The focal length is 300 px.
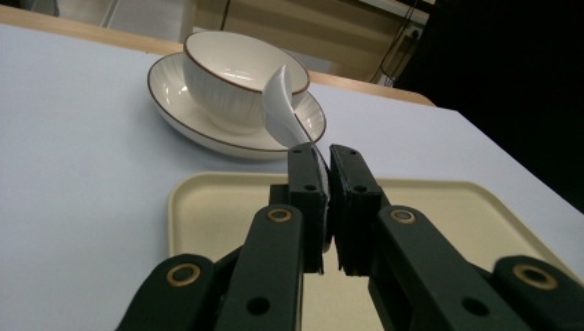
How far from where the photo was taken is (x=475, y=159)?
46.0cm

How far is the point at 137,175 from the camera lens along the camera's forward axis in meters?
0.22

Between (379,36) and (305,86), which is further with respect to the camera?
(379,36)

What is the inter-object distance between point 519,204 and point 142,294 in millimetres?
483

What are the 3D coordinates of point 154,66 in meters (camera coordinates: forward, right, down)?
(0.285, -0.130, -0.094)

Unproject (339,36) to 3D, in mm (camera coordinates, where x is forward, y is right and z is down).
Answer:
(1591, 262, -686)

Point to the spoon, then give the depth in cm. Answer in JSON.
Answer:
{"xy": [284, 109], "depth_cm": 15.1}

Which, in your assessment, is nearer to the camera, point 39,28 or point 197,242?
point 197,242

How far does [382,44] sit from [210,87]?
5.458 feet

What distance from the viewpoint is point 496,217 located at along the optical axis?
34.7cm

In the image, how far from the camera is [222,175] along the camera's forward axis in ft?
0.76

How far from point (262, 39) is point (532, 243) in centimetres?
146.2

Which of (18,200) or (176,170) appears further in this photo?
(176,170)

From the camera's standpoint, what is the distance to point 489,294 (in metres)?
0.05

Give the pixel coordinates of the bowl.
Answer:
(241,76)

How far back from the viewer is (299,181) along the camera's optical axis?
3.40 inches

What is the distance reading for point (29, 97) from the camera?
245mm

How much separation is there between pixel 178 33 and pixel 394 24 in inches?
58.38

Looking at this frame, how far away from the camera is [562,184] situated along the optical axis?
859mm
